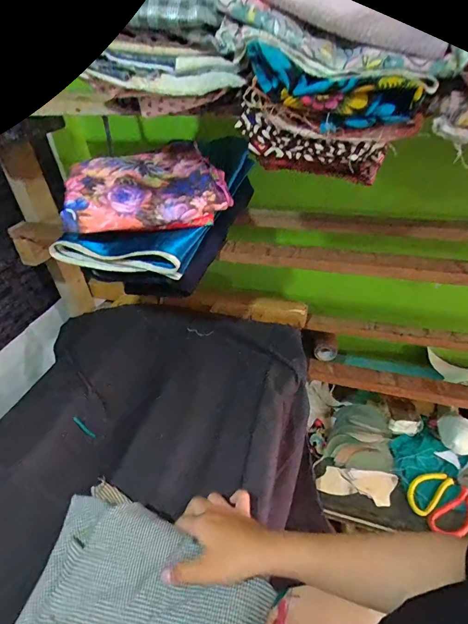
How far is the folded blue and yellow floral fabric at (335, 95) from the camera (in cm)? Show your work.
Edge pixels: (245, 52), (426, 95)
Physical size ≈ 18.3 cm
Size in the image = √((426 - 245)² + (95 - 52)²) = 186 px
Focal length ≈ 360 px
Depth = focal length · physical size / size in the image = 360 · 18.3 / 186 = 35.4 cm
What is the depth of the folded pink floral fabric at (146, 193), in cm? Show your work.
Edge pixels: (60, 218), (232, 198)
Physical size ≈ 27.6 cm
Size in the image = √((232 - 60)² + (218 - 198)²) = 173 px
Depth = focal length · physical size / size in the image = 360 · 27.6 / 173 = 57.4 cm
